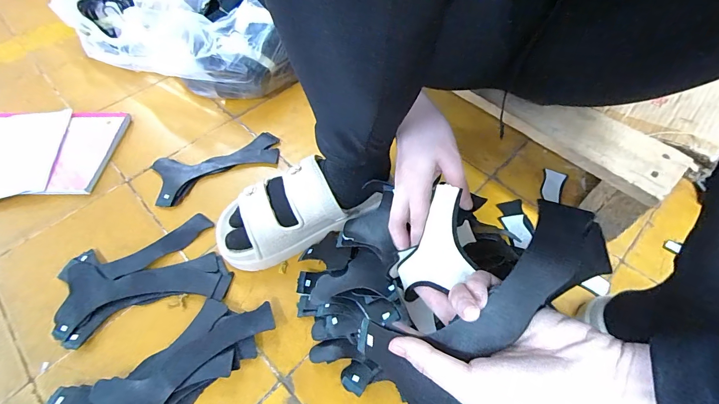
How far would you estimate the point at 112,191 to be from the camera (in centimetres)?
54.7

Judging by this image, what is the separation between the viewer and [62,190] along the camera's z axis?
533 mm

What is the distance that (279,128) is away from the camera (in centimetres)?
61.0

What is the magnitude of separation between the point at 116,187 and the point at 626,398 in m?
0.646

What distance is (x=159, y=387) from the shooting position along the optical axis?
1.210 feet

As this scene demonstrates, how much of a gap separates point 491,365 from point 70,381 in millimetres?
453

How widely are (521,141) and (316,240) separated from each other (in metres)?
0.378

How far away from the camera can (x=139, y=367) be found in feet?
1.291

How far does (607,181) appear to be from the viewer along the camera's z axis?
0.413 metres

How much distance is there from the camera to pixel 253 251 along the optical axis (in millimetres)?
433

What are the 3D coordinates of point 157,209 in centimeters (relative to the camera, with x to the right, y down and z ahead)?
(-30.1, 1.1, 52.3)

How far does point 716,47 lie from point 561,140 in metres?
0.183

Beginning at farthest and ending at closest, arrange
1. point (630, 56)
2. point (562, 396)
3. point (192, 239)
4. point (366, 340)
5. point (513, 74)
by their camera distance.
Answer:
point (192, 239) → point (513, 74) → point (630, 56) → point (366, 340) → point (562, 396)

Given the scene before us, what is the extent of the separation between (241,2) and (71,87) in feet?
1.298

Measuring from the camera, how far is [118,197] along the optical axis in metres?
0.539

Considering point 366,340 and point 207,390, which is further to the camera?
point 207,390

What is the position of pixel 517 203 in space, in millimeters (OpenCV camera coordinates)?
(229, 2, 508)

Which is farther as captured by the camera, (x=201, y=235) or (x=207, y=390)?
(x=201, y=235)

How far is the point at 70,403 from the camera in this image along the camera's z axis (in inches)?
14.36

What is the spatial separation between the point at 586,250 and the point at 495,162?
0.340m

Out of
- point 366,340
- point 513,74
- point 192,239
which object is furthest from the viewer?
point 192,239

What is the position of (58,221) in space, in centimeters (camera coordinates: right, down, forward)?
(-44.0, 2.9, 51.3)

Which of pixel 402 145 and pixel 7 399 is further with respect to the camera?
pixel 7 399
